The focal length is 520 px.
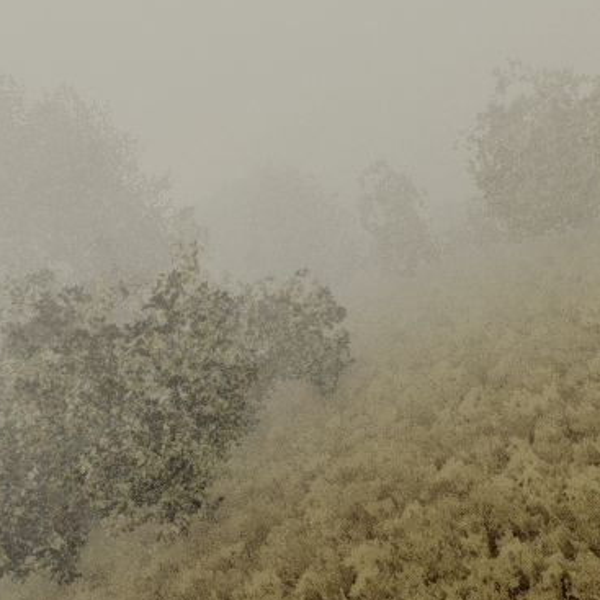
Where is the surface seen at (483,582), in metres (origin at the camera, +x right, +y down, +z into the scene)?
(2.04, 3.12, 5.63)

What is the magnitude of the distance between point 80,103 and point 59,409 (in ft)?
54.5

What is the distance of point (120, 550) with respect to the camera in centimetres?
1292

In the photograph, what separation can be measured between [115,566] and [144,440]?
10.8 ft

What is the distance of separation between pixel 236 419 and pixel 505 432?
5.27 m

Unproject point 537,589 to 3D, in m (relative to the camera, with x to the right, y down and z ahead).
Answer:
(2.66, 3.23, 5.62)

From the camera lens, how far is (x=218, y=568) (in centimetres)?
951

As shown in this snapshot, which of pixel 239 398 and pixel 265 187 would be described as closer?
pixel 239 398

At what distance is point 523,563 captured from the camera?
5.73 metres

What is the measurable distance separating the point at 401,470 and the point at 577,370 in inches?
150

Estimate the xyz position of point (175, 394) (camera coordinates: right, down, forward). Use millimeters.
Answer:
(-2425, 1889, 10782)

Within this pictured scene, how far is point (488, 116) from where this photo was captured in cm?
2176

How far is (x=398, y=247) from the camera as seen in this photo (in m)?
31.3

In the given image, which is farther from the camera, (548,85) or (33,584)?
(548,85)

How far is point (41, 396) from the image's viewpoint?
11.1m

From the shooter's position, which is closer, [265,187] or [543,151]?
[543,151]

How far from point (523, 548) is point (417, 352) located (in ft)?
33.1

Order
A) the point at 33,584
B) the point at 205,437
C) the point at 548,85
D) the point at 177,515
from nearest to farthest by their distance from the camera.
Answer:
1. the point at 177,515
2. the point at 205,437
3. the point at 33,584
4. the point at 548,85

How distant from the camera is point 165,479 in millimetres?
10493

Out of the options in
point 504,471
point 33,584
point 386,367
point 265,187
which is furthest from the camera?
point 265,187

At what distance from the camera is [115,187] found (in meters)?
26.5

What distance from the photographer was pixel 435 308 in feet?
71.3
